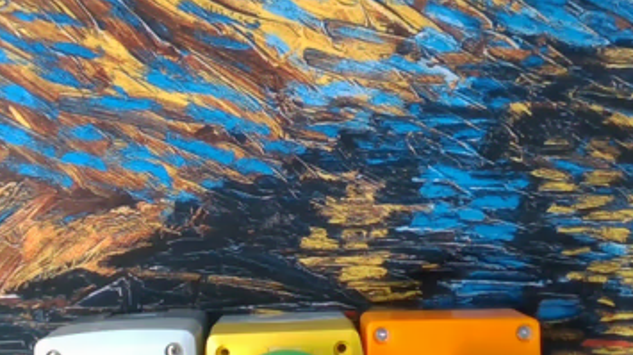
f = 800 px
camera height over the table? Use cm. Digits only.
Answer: 42.3
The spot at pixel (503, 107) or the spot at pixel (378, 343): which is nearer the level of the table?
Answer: spot at pixel (503, 107)
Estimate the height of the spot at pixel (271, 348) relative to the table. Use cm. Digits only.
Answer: 6.5
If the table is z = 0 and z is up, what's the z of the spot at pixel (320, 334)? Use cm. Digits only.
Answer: 6.3
